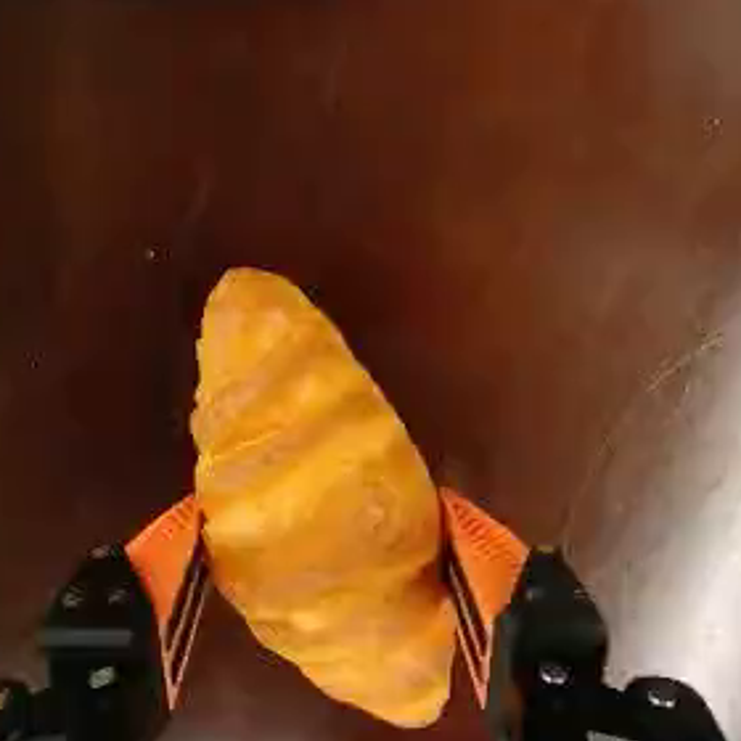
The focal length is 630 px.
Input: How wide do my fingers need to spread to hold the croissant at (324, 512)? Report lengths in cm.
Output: 6.1 centimetres
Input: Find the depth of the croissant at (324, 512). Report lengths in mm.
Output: 156 millimetres
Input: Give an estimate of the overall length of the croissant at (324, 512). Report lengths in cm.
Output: 11.6 centimetres
